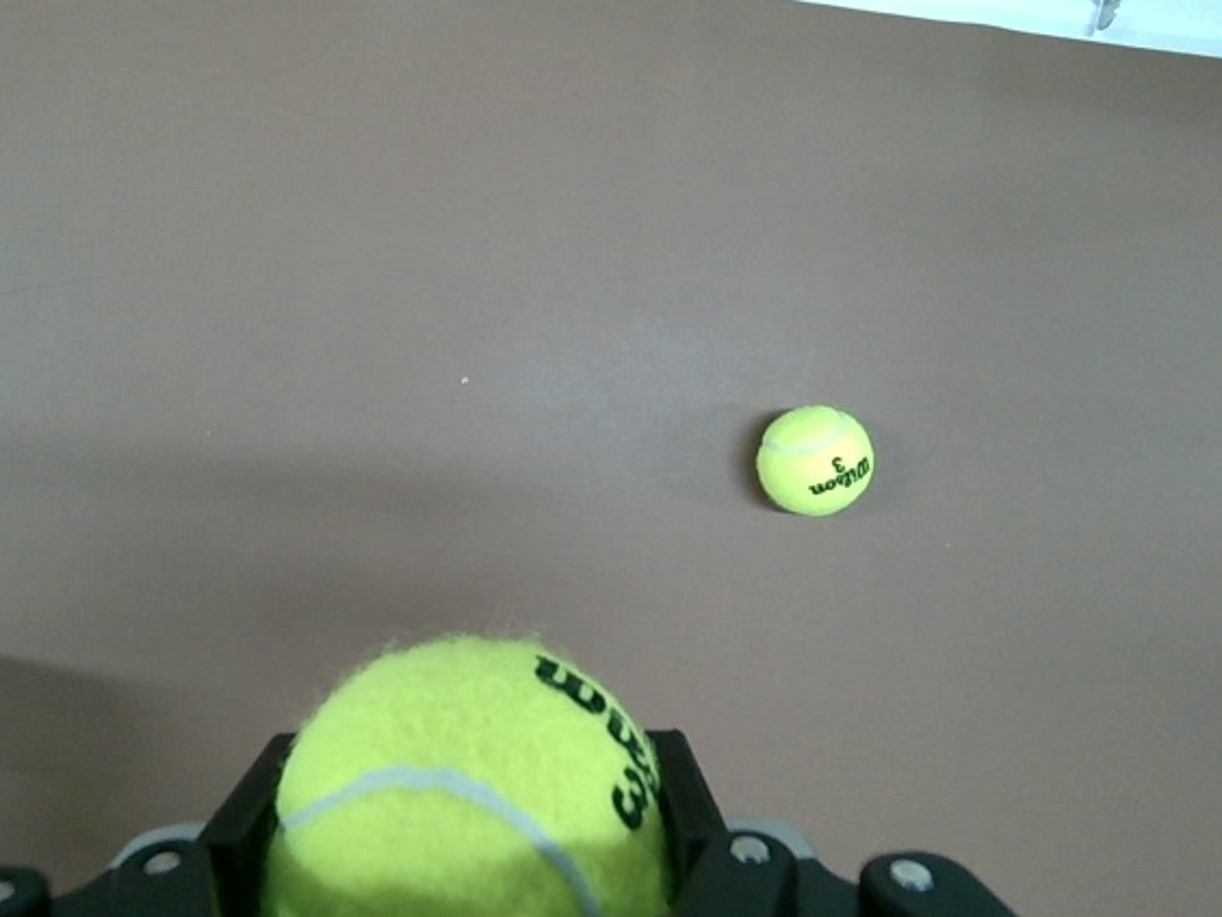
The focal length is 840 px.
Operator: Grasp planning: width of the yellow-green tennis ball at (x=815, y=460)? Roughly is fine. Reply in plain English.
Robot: A grasp on the yellow-green tennis ball at (x=815, y=460) requires a jaw opening of about 0.07 m.
